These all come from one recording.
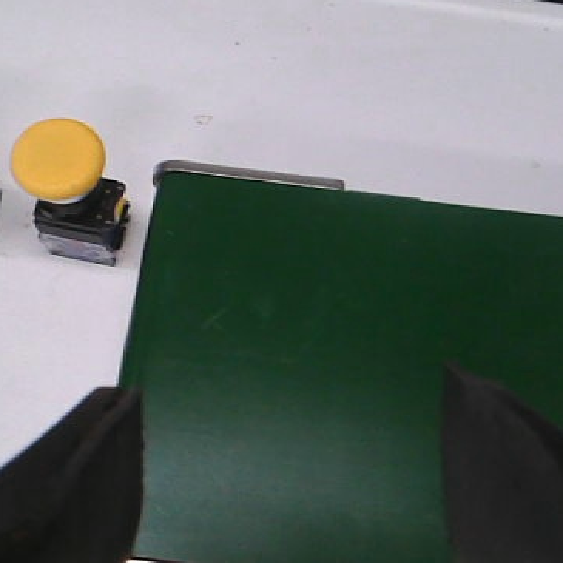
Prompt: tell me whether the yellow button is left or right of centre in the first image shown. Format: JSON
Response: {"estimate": "left"}

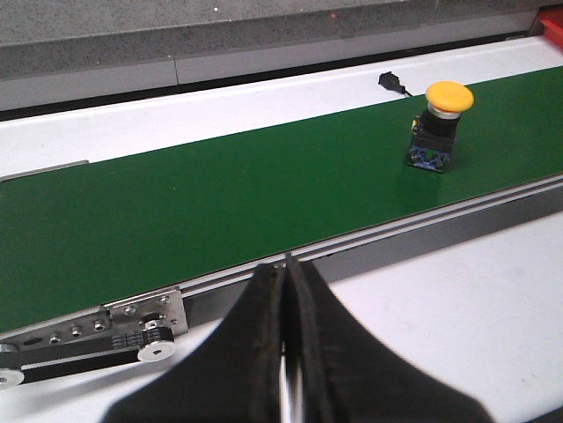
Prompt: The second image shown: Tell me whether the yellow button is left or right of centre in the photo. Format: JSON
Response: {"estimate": "right"}

